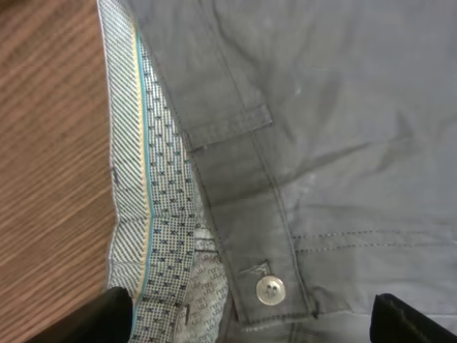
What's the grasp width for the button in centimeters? 1.7 centimetres
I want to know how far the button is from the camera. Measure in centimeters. 18.5 centimetres
